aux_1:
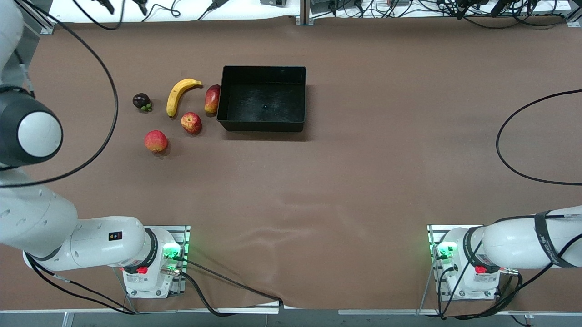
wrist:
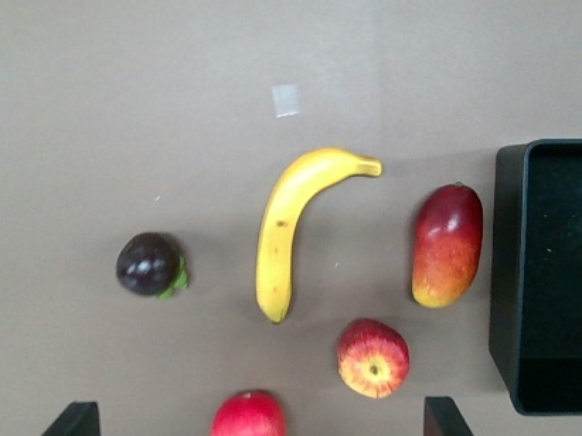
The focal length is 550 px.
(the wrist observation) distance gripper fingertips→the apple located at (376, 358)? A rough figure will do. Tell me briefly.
Close to 37 centimetres.
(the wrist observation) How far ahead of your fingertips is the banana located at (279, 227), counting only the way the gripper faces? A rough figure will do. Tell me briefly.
Approximately 36 centimetres.
